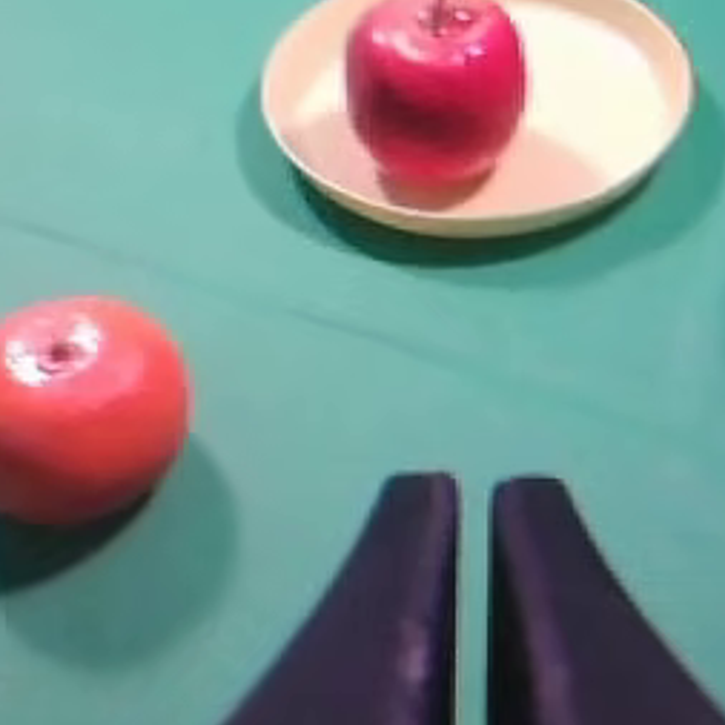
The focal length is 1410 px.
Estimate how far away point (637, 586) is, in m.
0.447
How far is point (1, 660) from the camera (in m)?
0.432
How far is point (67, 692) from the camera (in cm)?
42.4
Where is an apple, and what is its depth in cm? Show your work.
Pixel: (73, 396)
Opposite edges: (70, 299), (70, 522)
Size in pixels = 522 − 299 = 223 px
Physical size ≈ 7.2 cm
Depth = focal length × physical size / size in pixels = 1410 × 7.2 / 223 = 45.5 cm
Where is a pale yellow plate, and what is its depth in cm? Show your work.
Pixel: (608, 67)
Opposite edges: (262, 98), (692, 98)
Size in pixels = 692 − 262 = 430 px
Physical size ≈ 18.6 cm
Depth = focal length × physical size / size in pixels = 1410 × 18.6 / 430 = 61.0 cm
